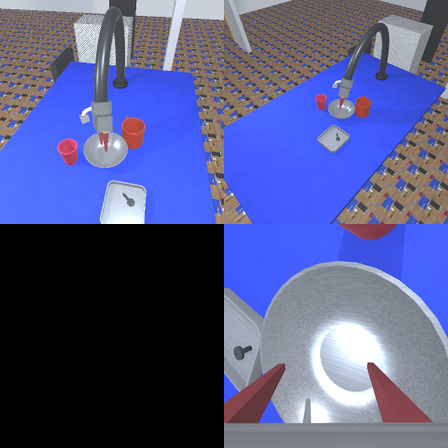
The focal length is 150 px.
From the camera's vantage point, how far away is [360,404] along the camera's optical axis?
0.16m

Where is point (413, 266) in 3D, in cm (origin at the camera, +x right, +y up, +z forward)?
(6.1, 5.6, 12.1)

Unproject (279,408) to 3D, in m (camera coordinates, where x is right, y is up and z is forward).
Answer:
(-0.059, -0.076, 0.163)

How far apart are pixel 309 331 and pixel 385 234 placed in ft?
0.38

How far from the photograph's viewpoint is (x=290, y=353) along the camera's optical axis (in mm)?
176

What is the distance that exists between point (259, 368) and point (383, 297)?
209mm

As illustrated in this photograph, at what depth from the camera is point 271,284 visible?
20.3 cm

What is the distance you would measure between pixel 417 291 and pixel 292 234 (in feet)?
0.49

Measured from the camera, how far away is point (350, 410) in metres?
0.16

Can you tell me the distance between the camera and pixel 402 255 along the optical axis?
123 millimetres

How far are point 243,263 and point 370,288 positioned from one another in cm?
21.2

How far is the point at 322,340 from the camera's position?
6.74 inches

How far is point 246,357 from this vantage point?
25.4 cm

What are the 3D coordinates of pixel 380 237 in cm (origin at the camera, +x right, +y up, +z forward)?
(3.8, 8.4, 12.9)

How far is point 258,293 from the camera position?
0.22 metres

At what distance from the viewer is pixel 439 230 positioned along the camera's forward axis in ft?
0.36

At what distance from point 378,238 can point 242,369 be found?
10.97 inches
